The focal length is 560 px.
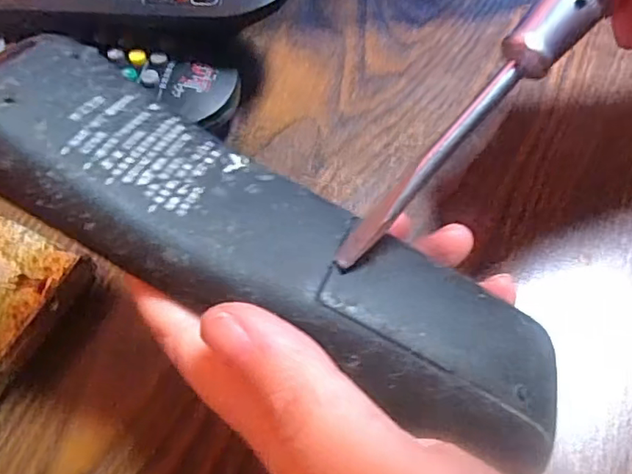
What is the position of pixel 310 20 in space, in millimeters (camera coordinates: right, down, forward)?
(-2, -99, 256)

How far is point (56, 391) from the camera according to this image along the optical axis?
18.0 centimetres

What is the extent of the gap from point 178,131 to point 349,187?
8.8 cm

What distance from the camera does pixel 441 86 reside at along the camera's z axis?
0.235 metres

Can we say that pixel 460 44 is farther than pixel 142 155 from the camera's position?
Yes

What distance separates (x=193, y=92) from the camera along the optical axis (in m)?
0.206

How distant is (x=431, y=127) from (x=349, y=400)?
0.153m

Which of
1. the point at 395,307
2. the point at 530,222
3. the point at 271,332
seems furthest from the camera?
the point at 530,222

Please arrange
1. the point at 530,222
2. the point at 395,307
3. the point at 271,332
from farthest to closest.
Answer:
the point at 530,222
the point at 395,307
the point at 271,332

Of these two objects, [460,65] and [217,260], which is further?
[460,65]

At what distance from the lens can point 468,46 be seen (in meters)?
0.246

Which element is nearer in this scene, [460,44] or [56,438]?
[56,438]

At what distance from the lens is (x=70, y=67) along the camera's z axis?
0.129 metres

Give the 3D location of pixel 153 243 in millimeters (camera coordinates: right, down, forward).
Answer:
(-34, 1, 119)

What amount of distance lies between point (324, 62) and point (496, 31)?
0.078m

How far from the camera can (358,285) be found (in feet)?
0.412

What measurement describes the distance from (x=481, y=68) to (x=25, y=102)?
183 millimetres

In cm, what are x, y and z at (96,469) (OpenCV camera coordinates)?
(-6.5, 6.9, 16.8)

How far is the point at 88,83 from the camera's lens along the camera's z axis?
13.0 centimetres

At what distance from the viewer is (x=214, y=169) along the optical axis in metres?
0.134

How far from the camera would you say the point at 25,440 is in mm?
173

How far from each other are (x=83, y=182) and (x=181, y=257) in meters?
0.025
